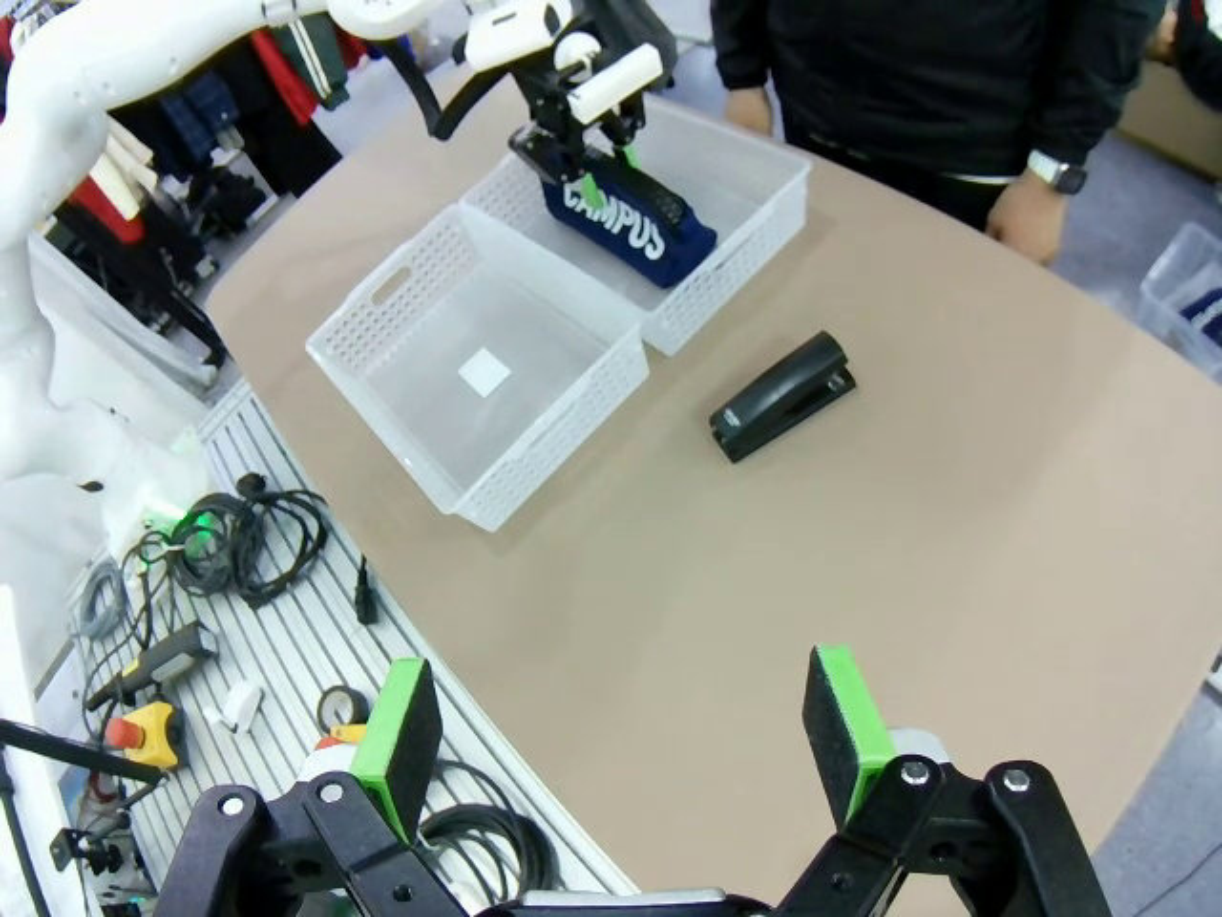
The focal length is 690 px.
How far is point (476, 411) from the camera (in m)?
0.630
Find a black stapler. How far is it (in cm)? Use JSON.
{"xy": [812, 377], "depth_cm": 49.3}
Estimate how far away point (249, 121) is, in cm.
160.7
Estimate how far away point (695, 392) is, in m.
0.568
